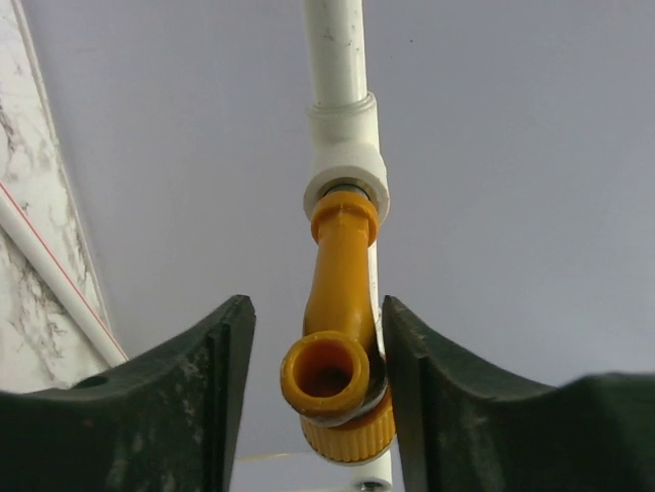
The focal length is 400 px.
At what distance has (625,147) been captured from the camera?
0.54 m

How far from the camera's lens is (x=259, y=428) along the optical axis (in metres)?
0.68

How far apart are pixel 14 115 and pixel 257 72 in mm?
297

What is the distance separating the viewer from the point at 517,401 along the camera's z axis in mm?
39

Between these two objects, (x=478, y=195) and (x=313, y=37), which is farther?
(x=478, y=195)

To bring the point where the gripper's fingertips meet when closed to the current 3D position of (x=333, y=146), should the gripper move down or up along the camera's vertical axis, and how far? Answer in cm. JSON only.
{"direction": "up", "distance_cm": 6.5}

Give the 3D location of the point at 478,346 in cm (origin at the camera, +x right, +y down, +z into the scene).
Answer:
(23.2, 15.4, 62.9)

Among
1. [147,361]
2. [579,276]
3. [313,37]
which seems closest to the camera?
[147,361]

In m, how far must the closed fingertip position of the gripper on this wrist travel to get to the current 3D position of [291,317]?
0.49

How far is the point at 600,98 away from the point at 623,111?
0.04 metres

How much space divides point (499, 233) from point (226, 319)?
540mm

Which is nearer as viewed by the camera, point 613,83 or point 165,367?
point 165,367

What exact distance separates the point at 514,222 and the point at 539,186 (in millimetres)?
60

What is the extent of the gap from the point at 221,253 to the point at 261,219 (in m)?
0.08

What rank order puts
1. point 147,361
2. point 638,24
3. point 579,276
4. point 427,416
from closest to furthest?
1. point 427,416
2. point 147,361
3. point 638,24
4. point 579,276

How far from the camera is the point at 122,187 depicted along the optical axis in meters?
0.57

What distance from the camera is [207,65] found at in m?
0.53

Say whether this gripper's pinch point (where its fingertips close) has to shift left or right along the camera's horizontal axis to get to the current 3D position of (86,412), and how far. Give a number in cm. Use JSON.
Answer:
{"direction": "left", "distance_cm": 2.3}

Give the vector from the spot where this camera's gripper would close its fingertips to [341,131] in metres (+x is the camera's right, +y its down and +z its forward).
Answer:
(0.010, -0.071, 0.029)

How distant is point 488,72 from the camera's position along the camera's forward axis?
516mm

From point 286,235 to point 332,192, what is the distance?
0.43 meters

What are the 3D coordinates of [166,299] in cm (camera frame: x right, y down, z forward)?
(-25.3, 7.8, 61.6)

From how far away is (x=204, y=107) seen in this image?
0.54 metres

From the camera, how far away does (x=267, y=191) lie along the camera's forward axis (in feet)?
1.88

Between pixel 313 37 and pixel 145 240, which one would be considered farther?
pixel 145 240

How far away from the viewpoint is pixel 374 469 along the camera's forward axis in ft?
1.17

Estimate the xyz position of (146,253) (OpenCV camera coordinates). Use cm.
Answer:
(-27.5, 0.7, 59.7)
